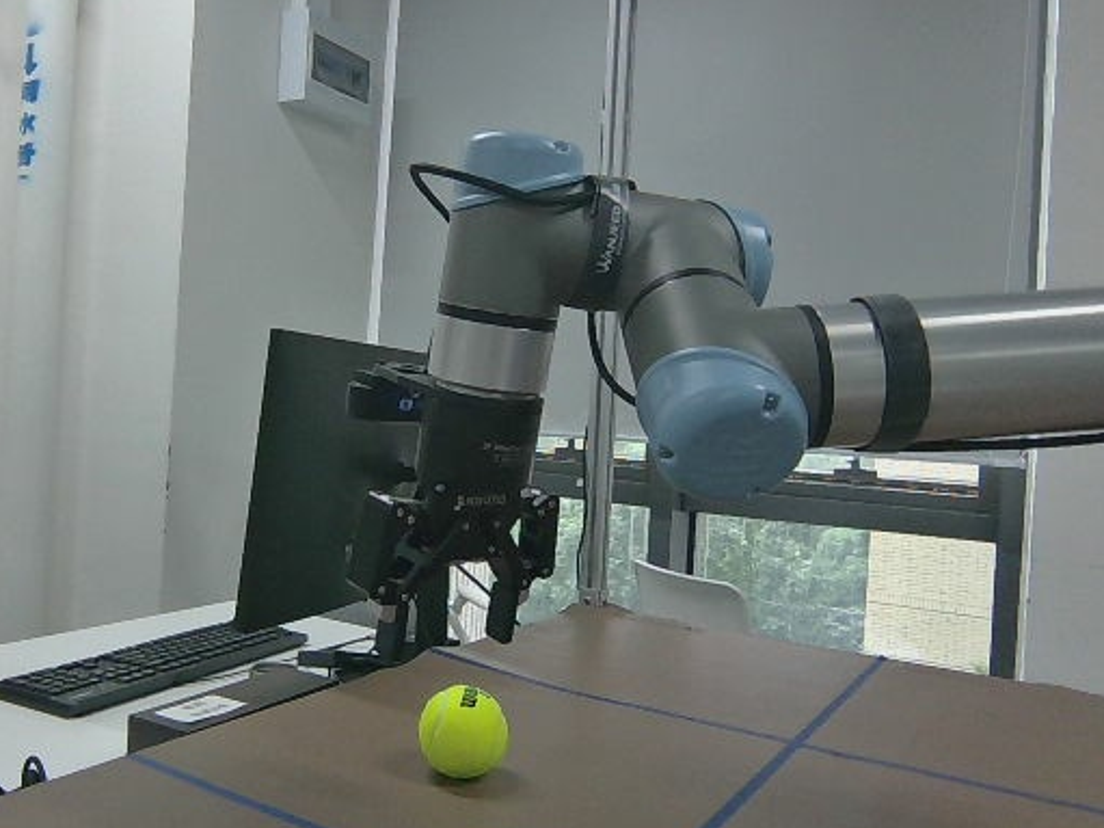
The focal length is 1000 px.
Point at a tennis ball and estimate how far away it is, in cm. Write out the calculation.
Location: (463, 731)
Endpoints: (464, 686), (464, 777)
Apparent size = 777 - 686 = 91 px
Physical size ≈ 6.5 cm
Distance from the camera = focal length * physical size / apparent size = 1000 * 6.5 / 91 = 71.4 cm
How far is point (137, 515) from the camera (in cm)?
240.5
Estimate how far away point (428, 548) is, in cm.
61.0
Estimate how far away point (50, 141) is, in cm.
243.4
